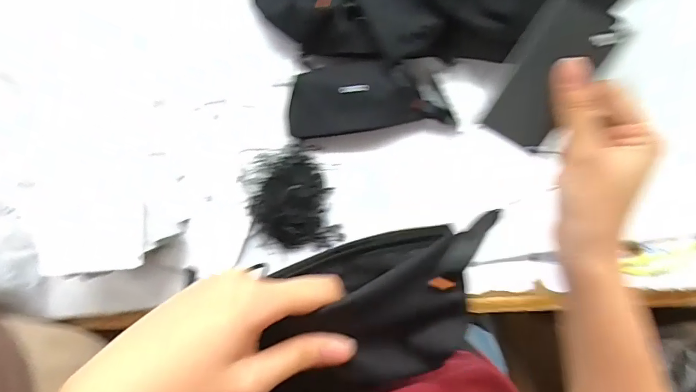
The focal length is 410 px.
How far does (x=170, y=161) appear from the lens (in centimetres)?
55.5

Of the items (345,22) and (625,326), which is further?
(345,22)

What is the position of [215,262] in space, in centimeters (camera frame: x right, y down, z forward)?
(-17.2, 8.6, 53.1)

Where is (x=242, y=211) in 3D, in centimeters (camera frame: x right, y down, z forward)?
(-13.9, 2.0, 53.7)

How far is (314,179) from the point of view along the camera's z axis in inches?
21.45

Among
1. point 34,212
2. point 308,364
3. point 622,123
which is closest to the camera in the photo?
point 308,364

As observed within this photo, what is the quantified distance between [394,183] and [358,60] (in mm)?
170

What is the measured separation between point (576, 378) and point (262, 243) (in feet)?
1.23

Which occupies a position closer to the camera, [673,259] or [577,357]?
[577,357]

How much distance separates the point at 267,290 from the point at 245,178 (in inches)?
14.09

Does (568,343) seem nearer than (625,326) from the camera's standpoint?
No

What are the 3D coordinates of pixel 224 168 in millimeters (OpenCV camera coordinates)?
(-168, -37, 557)

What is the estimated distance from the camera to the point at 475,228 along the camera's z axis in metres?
0.25

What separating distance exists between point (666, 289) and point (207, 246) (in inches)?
23.33

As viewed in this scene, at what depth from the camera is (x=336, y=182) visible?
1.793 feet

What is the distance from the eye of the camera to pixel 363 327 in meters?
0.23

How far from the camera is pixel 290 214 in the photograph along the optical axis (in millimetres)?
523

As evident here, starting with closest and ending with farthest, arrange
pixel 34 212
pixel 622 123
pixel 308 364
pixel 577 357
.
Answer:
1. pixel 308 364
2. pixel 622 123
3. pixel 577 357
4. pixel 34 212

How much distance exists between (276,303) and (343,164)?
361 millimetres

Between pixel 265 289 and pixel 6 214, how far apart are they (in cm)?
47.5

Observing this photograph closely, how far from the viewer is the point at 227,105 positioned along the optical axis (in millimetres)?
571

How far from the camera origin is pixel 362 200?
540mm

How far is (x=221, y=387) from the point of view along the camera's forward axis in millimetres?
189
